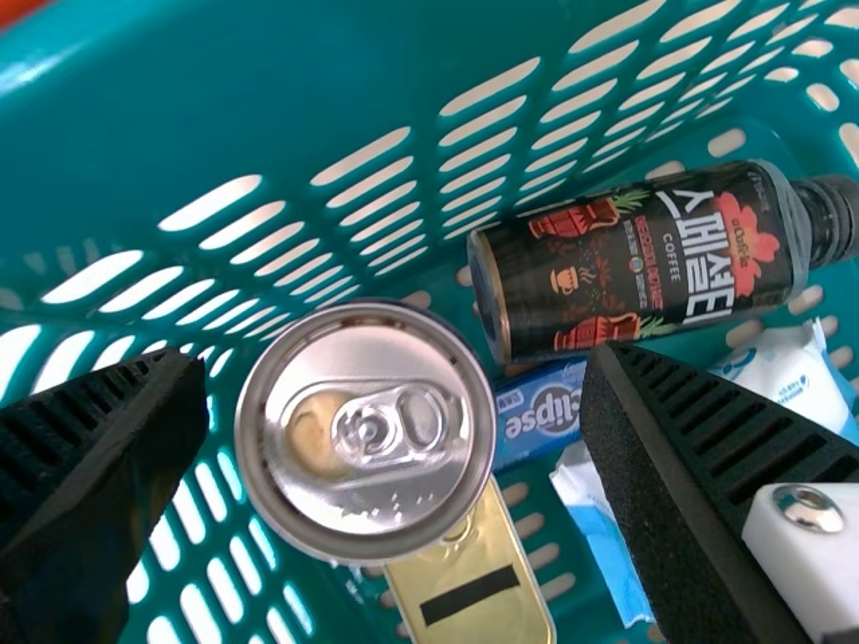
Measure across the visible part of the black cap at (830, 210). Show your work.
True size ≈ 3.6 cm
Endpoints: (823, 176), (842, 260)
Size in the image = √((842 - 823)² + (260 - 176)²) = 86 px
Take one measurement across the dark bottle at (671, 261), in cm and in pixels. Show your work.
True size ≈ 5.9 cm
Endpoints: (653, 180), (686, 327)
Size in the image = √((686 - 653)² + (327 - 180)²) = 151 px
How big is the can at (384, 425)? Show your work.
True size ≈ 5.4 cm
Endpoints: (240, 472), (490, 392)
Size in the image = √((490 - 240)² + (472 - 392)²) = 262 px
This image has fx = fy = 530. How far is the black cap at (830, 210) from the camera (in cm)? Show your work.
Depth = focal length · true size / size in the image = 530 · 3.6 / 86 = 22.2 cm
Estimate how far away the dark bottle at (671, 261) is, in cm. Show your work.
Depth = focal length · true size / size in the image = 530 · 5.9 / 151 = 20.7 cm
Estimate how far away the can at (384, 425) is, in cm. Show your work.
Depth = focal length · true size / size in the image = 530 · 5.4 / 262 = 10.9 cm
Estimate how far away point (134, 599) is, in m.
0.157
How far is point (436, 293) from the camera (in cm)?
26.0
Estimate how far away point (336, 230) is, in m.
0.157
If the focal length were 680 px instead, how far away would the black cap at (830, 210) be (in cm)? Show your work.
Depth = focal length · true size / size in the image = 680 · 3.6 / 86 = 28.5 cm
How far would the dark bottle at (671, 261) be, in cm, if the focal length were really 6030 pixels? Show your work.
Depth = focal length · true size / size in the image = 6030 · 5.9 / 151 = 235.6 cm
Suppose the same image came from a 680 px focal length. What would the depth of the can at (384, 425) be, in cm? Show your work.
Depth = focal length · true size / size in the image = 680 · 5.4 / 262 = 14.0 cm
